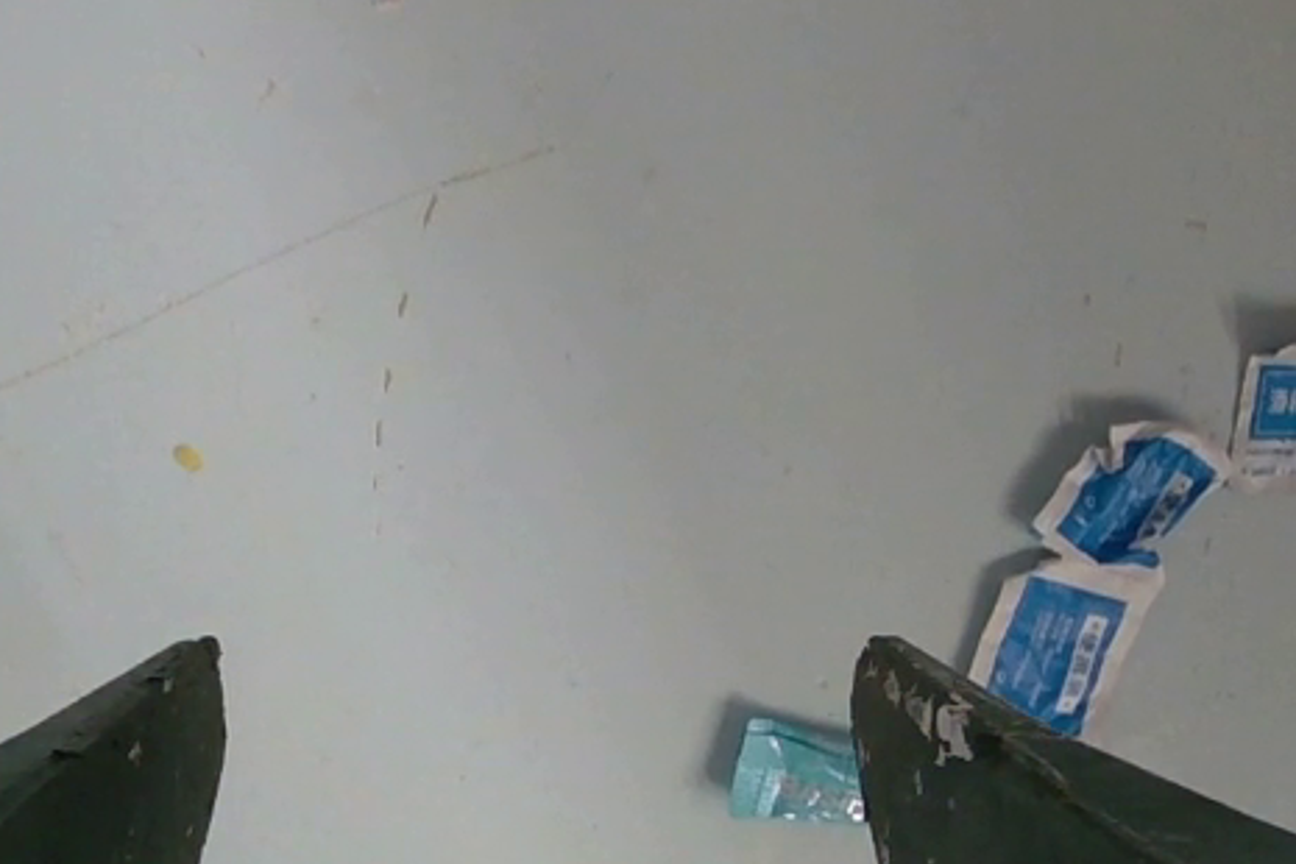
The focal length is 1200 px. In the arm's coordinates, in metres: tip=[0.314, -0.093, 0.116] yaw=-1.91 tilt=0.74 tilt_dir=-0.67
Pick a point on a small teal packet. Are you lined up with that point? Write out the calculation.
Small teal packet: pixel (795, 765)
Going straight down, the gripper lands at: (393, 519)
Error right in the picture ≈ 0.095 m
Error up in the picture ≈ -0.065 m
Picture right, in the arm's axes = (cos(yaw), sin(yaw)) = (cos(-1.91), sin(-1.91)) = (-0.333, -0.943)
Picture up, in the arm's axes = (-sin(yaw), cos(yaw)) = (0.943, -0.333)
Move = error right · picture right + error up · picture up = 0.095 · (-0.333, -0.943) + (-0.065) · (0.943, -0.333) = (-0.093, -0.068) m
Target = tip + move = (0.314, -0.093) + (-0.093, -0.068) = (0.221, -0.161) m
Distance to move = √((-0.093)² + (-0.068)²) = 0.115 m
Lined up (within 0.02 m)? 0.115 ≥ 0.02, so no
